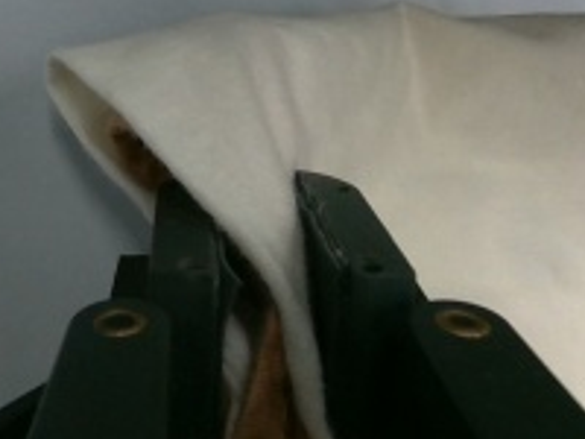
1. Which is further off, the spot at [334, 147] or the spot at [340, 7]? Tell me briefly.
The spot at [340, 7] lies farther out.
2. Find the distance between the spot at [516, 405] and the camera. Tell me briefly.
Close to 6.3 cm.
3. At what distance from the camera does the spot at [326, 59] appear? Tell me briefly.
Roughly 14.7 cm.
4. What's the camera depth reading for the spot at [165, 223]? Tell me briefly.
I'd say 8.8 cm.
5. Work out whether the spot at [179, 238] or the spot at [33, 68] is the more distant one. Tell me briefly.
The spot at [33, 68] is the farther one.
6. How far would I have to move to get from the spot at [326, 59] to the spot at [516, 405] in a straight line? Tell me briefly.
Around 10.1 cm.
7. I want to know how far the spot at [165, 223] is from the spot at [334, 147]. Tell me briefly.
approx 6.3 cm
